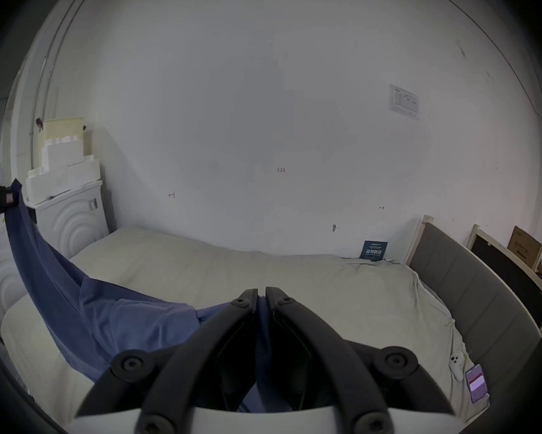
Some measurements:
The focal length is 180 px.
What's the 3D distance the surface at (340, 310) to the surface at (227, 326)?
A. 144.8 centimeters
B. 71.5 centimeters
B
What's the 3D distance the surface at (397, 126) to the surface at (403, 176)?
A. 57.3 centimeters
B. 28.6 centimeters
B
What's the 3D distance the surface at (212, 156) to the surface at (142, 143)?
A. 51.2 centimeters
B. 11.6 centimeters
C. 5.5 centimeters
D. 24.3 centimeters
A
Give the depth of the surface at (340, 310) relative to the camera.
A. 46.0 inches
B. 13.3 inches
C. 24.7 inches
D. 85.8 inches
C
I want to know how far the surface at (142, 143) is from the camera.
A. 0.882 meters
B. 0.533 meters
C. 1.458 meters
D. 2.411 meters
A
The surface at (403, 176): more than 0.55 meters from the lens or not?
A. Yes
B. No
A
